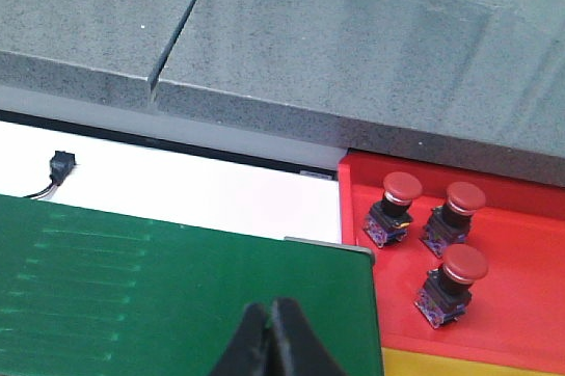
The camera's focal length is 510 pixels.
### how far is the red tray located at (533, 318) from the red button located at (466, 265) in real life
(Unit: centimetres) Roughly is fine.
Approximately 13 cm

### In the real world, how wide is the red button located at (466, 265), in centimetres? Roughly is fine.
Approximately 4 cm

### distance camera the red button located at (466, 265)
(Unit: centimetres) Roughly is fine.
Approximately 43 cm

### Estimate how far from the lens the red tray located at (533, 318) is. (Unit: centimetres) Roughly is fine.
Approximately 50 cm

